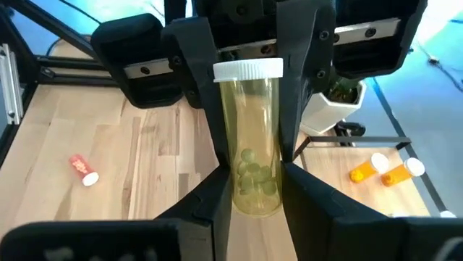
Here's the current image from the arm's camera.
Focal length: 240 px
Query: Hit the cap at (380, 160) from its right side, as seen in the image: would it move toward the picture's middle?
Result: yes
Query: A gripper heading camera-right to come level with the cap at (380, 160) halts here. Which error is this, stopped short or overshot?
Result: stopped short
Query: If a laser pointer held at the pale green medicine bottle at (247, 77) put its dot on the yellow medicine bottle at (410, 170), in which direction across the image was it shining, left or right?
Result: right
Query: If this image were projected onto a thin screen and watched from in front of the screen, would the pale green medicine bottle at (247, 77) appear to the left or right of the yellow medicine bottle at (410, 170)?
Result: left
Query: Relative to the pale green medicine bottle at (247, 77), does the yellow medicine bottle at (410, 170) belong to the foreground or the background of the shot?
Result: the background
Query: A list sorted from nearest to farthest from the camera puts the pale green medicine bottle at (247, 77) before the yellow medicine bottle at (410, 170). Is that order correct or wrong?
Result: correct
